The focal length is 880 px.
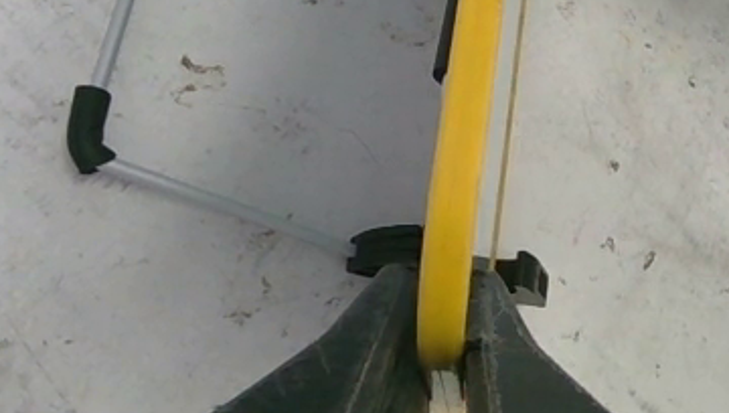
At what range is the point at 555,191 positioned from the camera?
363 millimetres

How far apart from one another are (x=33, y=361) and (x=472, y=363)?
0.625ft

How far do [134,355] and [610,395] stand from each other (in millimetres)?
189

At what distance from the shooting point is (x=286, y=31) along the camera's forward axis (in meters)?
0.323

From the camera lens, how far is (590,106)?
1.260 feet

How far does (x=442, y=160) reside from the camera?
106mm

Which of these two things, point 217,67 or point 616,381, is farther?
point 616,381

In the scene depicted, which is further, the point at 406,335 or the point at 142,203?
the point at 142,203

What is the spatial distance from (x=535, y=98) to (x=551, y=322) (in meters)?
0.096

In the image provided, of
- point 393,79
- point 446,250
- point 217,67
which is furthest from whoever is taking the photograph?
point 393,79

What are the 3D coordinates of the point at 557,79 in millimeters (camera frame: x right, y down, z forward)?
(86, -56, 379)

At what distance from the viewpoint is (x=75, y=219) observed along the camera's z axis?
0.276m

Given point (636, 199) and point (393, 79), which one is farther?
point (636, 199)

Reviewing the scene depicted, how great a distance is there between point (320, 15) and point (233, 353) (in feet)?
0.423

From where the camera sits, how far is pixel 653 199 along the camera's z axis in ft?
1.274

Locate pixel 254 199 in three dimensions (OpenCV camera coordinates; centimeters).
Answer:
(-3.6, -0.2, 30.2)

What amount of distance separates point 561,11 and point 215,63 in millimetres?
167

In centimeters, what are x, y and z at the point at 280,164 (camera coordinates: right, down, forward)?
(-2.8, -1.4, 31.0)

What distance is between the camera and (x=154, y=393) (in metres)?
0.274

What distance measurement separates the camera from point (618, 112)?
15.40 inches

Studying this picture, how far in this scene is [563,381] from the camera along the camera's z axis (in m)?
0.092

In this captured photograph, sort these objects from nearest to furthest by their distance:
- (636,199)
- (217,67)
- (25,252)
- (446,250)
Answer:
(446,250) → (25,252) → (217,67) → (636,199)
